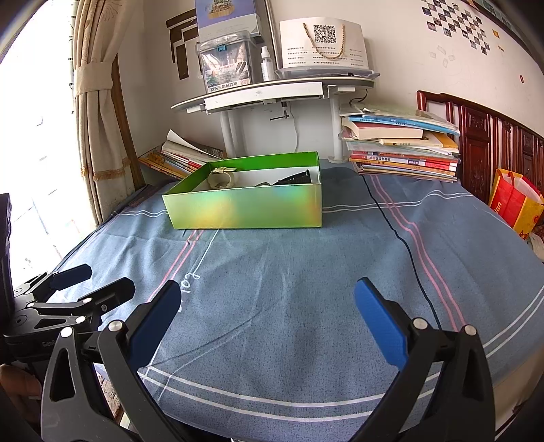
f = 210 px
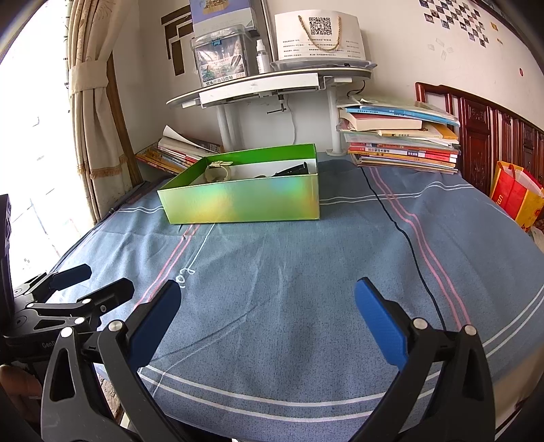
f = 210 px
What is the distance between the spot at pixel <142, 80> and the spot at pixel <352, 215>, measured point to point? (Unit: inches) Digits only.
33
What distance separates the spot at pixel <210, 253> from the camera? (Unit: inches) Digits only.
11
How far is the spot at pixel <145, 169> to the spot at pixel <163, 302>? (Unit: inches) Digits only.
27
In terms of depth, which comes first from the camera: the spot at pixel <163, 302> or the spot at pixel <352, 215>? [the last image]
spot at pixel <163, 302>
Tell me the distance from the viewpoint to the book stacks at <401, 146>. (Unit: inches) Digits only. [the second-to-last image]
15
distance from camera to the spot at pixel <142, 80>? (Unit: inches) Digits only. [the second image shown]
21
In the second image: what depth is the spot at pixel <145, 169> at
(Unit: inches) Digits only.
24
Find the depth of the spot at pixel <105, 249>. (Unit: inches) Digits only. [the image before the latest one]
14
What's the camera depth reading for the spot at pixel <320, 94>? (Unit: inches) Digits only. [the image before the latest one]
13
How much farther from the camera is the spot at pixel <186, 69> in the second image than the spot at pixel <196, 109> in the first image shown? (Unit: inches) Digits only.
6
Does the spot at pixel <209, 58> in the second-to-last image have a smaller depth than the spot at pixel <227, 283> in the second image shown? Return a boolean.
false
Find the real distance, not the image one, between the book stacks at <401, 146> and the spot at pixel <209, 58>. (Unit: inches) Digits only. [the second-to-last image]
21
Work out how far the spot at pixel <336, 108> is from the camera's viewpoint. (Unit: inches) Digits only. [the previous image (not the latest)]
21
